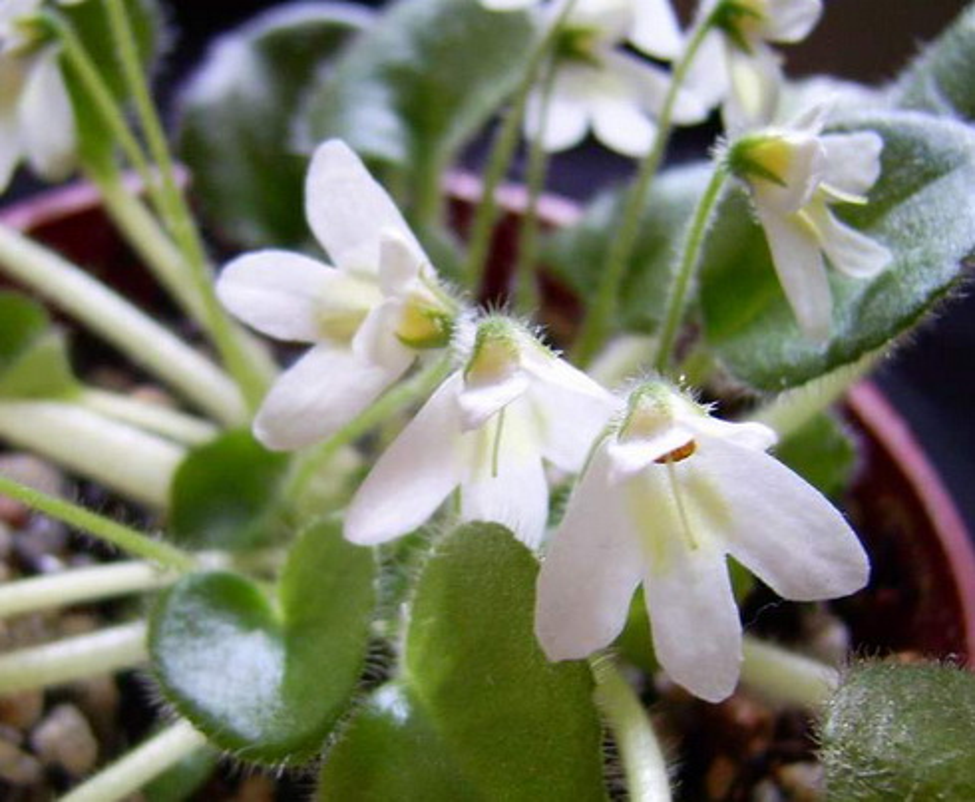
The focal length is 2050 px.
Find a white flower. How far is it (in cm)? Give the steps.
Location: (687, 538)
Edge pixels: (540, 590), (822, 498)
Size in pixels = sqrt((822 - 540)^2 + (590 - 498)^2) = 297 px
Actual size ≈ 1.4 cm
Depth = focal length * actual size / size in pixels = 2050 * 1.4 / 297 = 9.7 cm
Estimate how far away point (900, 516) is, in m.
0.145
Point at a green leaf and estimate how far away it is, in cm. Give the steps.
Location: (269, 649)
Edge pixels: (186, 717), (373, 564)
Size in pixels = sqrt((373 - 186)^2 + (717 - 564)^2) = 242 px
Actual size ≈ 1.3 cm
Depth = focal length * actual size / size in pixels = 2050 * 1.3 / 242 = 11.0 cm
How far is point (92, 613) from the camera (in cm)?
14.0
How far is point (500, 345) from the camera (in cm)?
9.7
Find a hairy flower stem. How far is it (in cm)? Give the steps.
Location: (633, 217)
Edge pixels: (582, 365), (709, 18)
Size in pixels = sqrt((709 - 582)^2 + (365 - 18)^2) = 370 px
Actual size ≈ 2.4 cm
Depth = focal length * actual size / size in pixels = 2050 * 2.4 / 370 = 13.3 cm
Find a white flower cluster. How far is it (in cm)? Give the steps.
Location: (524, 428)
Edge pixels: (237, 261), (834, 596)
Size in pixels = sqrt((834 - 237)^2 + (596 - 261)^2) = 685 px
Actual size ≈ 3.3 cm
Depth = focal length * actual size / size in pixels = 2050 * 3.3 / 685 = 9.9 cm
